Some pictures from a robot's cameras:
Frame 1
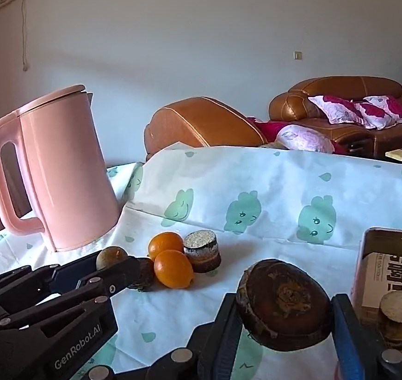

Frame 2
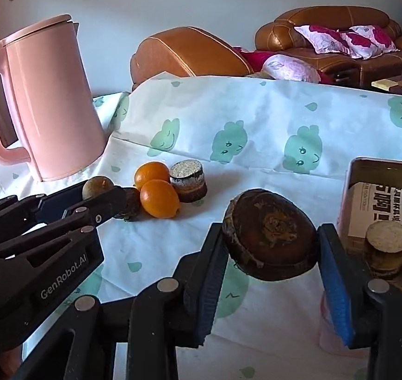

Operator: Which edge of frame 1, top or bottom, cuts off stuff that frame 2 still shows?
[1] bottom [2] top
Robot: [1]
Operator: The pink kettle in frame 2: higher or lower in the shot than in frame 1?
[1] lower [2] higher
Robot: [2]
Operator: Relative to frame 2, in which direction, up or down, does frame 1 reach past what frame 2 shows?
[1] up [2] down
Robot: [1]
